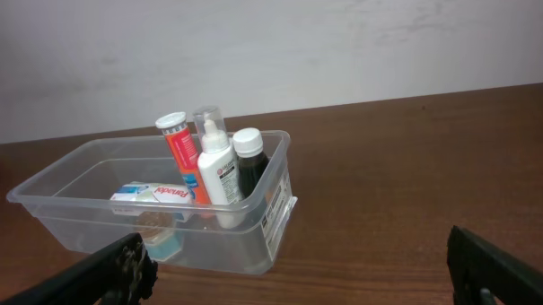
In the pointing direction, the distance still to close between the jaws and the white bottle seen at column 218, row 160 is 203 millimetres.
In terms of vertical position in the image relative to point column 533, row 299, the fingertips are further up.
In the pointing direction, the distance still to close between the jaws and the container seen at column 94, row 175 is 292 millimetres.
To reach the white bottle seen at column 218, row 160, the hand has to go left.
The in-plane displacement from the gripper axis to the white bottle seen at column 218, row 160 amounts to 72 millimetres to the left and 75 millimetres down.
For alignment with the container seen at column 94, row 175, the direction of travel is left.
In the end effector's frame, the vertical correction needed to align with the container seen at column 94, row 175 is 149 millimetres down.
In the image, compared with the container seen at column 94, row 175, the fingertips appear lower.
